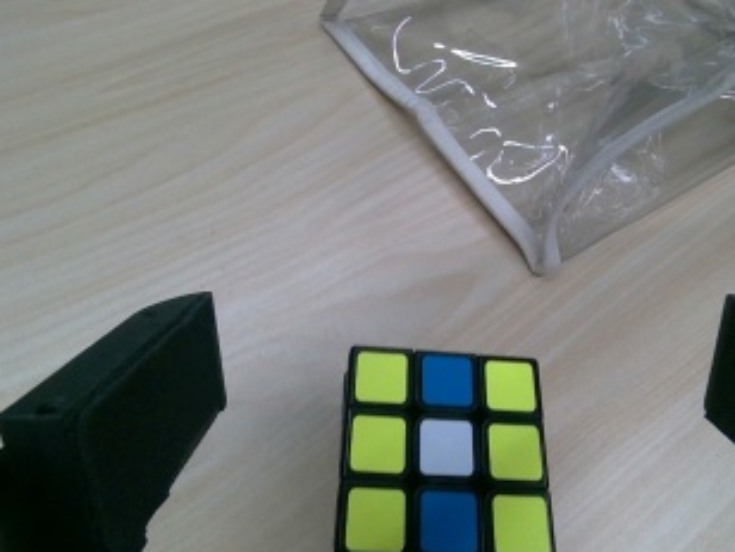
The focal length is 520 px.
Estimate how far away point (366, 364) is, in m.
0.147
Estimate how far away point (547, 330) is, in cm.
22.4
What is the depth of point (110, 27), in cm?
28.2
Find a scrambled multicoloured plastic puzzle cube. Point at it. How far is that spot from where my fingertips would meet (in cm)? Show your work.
Where the fingertips would meet: at (461, 321), depth ≈ 11.4 cm
Scrambled multicoloured plastic puzzle cube: at (445, 503), depth ≈ 13.2 cm
Forward = object depth - fingertip depth = 13.2 - 11.4 = 1.8 cm
Right of the fingertips ≈ -0.3 cm
Down from the fingertips ≈ 4.8 cm
Distance = √(forward² + right² + down²) = √(1.8² + (-0.3)² + 4.8²) = 5.1 cm
